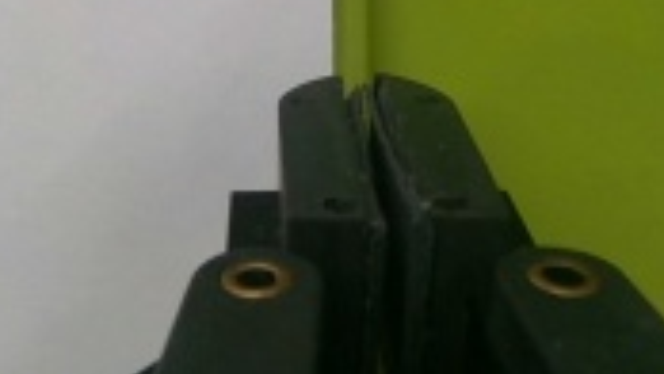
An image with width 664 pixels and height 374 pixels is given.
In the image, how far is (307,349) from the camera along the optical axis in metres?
0.063

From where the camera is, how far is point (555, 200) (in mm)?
102

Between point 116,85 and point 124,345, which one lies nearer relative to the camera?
point 124,345

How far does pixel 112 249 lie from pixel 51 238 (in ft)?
0.068

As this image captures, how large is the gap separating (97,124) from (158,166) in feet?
0.099

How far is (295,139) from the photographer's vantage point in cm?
8.7

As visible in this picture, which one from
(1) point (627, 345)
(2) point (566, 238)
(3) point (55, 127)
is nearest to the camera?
(1) point (627, 345)

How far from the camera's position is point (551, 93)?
0.106m

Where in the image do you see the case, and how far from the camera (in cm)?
(608, 82), 10.8 cm

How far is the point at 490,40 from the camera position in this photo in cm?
11.0

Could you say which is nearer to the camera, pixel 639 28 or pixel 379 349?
pixel 379 349

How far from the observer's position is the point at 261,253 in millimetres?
73

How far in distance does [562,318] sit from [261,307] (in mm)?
23

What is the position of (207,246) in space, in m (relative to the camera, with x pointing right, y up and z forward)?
(-0.037, -0.017, 0.243)

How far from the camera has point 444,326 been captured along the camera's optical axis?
0.078 metres

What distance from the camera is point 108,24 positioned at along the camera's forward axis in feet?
0.978

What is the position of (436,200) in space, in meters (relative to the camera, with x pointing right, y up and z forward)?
(0.009, -0.001, 0.076)
